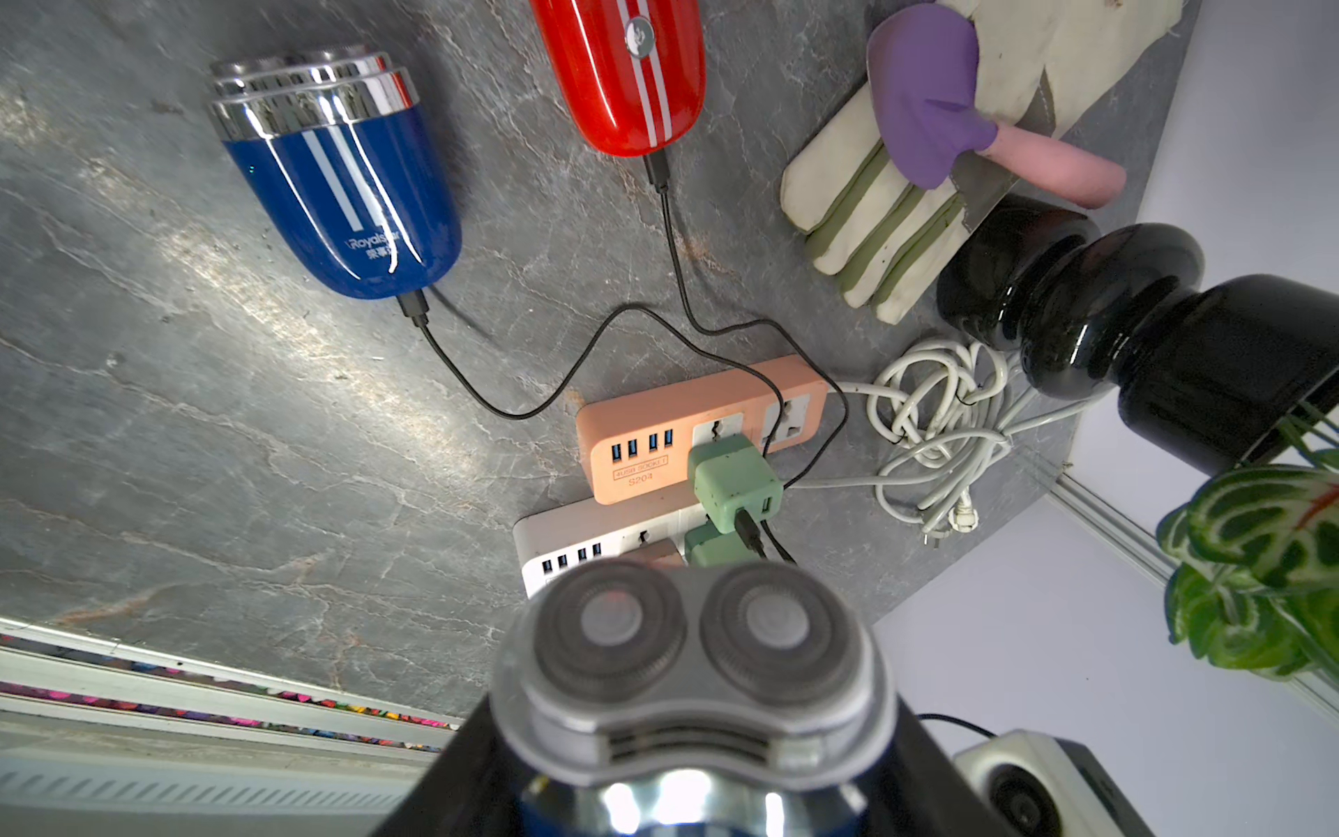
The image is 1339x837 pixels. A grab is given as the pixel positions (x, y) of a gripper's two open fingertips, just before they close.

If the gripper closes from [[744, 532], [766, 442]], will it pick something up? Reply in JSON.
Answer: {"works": true}

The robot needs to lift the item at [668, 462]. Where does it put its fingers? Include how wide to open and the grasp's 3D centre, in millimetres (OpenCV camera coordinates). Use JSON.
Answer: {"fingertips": [[681, 508], [798, 471]], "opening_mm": 76, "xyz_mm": [38, 40, 265]}

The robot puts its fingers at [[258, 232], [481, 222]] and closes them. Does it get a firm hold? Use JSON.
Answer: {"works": true}

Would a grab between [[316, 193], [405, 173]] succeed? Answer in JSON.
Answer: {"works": false, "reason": "too_narrow"}

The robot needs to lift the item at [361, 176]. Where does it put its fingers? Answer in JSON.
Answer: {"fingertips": [[232, 198], [470, 156]]}

